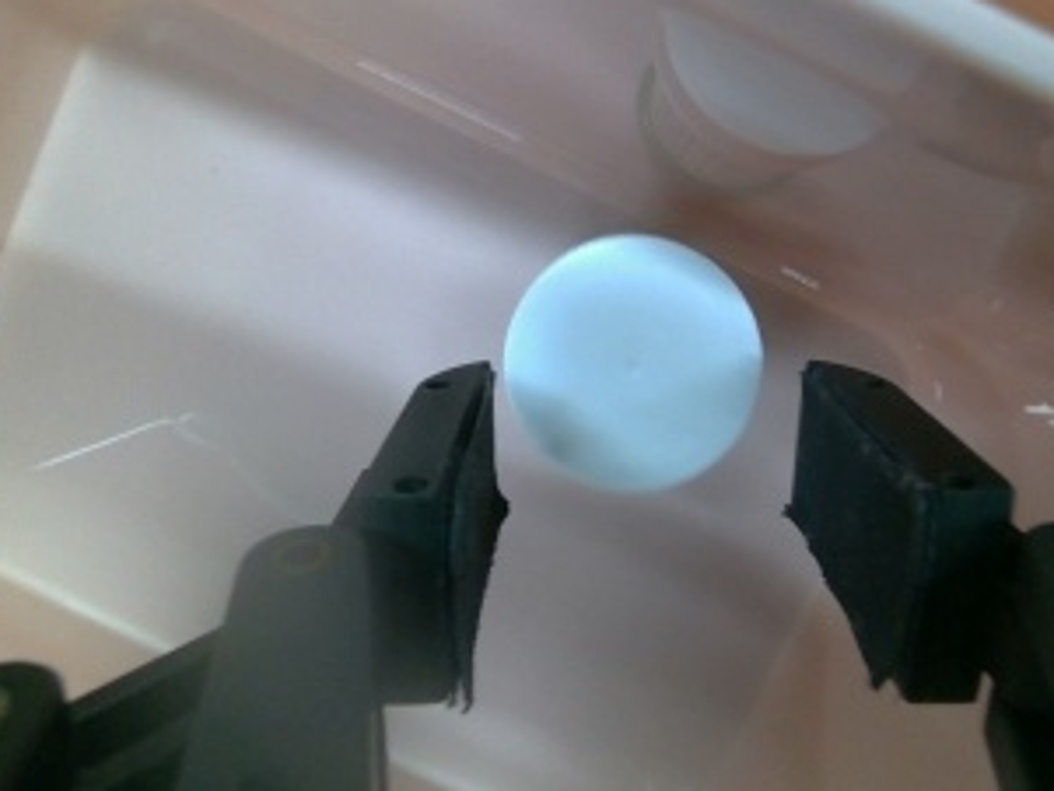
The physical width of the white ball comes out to 4 centimeters.
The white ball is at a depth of 12 centimeters.
